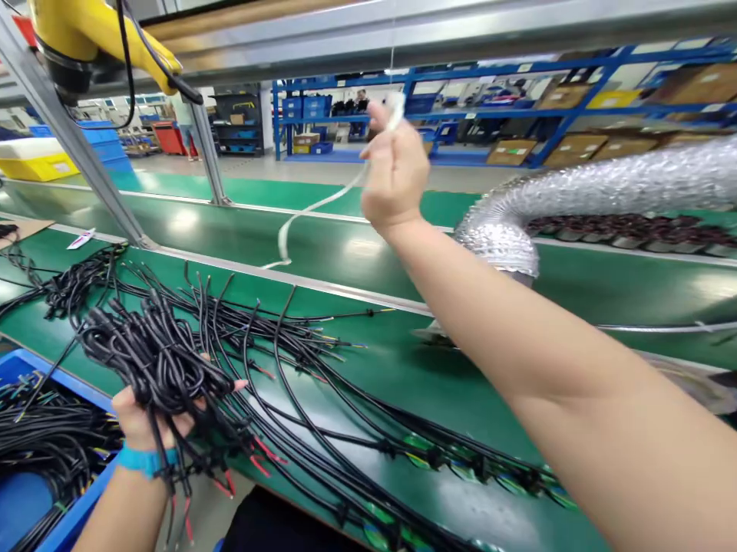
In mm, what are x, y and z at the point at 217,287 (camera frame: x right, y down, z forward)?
(-323, 36, 473)

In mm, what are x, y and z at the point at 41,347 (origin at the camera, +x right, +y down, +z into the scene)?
(-583, 185, 258)

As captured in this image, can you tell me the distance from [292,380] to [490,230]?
0.44 meters

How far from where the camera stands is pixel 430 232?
0.889 feet

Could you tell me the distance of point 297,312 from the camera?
62.4 cm

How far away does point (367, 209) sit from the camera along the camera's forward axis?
0.842ft

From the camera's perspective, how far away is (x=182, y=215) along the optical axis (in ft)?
3.00

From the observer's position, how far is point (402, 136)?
0.23 meters

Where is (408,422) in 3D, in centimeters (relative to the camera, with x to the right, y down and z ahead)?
(4.6, 25.1, 36.0)

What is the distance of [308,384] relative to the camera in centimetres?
38.8

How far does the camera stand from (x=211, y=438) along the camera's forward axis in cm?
21.2

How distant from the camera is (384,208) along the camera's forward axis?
259 mm

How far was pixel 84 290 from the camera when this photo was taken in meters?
0.35
